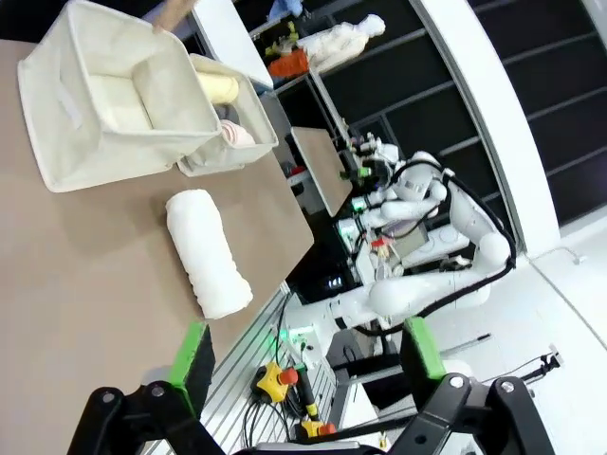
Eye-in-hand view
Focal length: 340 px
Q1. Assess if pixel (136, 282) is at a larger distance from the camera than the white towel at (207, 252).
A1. No.

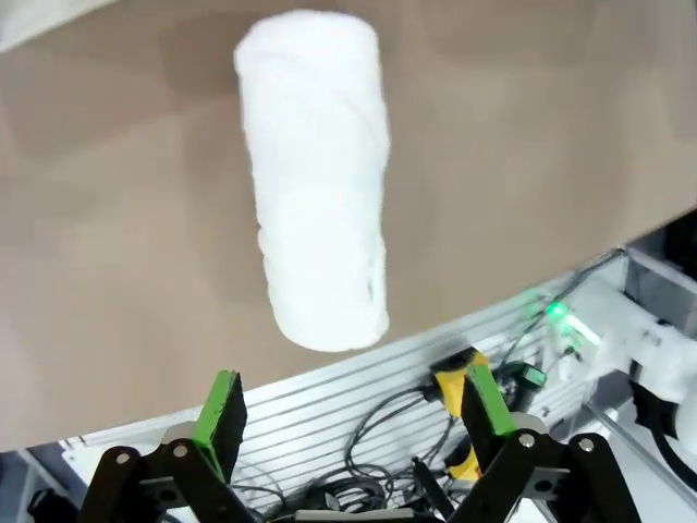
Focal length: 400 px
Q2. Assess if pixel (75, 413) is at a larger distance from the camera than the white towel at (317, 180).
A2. Yes.

